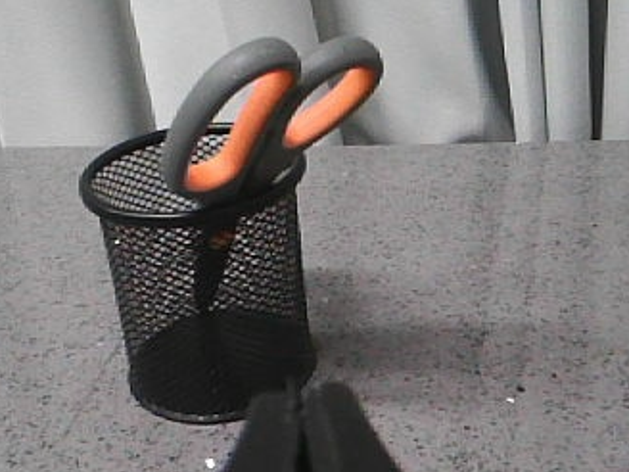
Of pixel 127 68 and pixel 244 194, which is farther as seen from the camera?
pixel 127 68

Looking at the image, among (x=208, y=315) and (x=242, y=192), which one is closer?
(x=242, y=192)

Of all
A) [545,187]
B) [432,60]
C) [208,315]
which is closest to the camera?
[208,315]

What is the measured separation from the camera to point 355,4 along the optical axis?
0.624m

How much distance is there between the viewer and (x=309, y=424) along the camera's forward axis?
0.332ft

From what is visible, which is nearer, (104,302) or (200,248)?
(200,248)

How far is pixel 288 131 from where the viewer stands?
32.7 cm

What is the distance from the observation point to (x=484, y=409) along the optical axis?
0.371m

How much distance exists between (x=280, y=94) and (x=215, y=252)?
2.99 inches

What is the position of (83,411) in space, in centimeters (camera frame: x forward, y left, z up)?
(39.2, 9.6, -7.3)

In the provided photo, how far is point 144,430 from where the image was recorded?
377 millimetres

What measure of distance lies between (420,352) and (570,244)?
0.118m

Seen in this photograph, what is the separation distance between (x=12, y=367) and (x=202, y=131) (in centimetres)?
18.9

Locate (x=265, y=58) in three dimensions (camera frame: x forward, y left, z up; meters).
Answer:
(0.276, 0.014, 0.053)

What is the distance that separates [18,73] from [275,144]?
396 mm

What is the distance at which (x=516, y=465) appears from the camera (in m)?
0.342

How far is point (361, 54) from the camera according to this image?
0.988 feet

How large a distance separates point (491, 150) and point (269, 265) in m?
0.262

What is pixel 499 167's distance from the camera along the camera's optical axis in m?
0.562

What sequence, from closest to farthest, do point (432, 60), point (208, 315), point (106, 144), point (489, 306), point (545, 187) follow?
point (208, 315) → point (489, 306) → point (545, 187) → point (432, 60) → point (106, 144)

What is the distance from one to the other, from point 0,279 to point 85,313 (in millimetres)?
69

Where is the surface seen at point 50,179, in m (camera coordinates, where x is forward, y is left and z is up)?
(0.606, 0.171, 0.037)

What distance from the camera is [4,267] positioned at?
0.509 m
